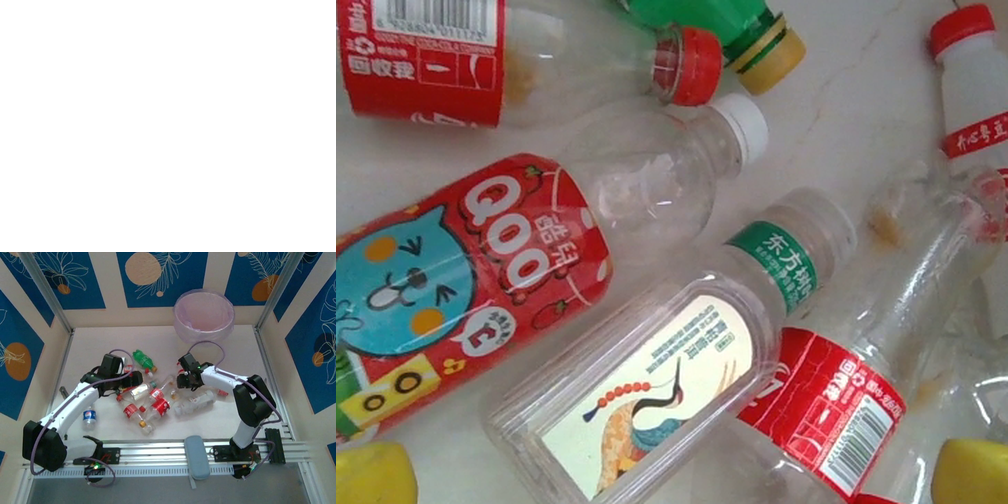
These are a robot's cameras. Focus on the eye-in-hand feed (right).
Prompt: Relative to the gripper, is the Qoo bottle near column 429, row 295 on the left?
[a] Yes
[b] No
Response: [a]

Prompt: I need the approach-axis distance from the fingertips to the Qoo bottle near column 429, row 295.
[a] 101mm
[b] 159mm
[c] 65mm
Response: [c]

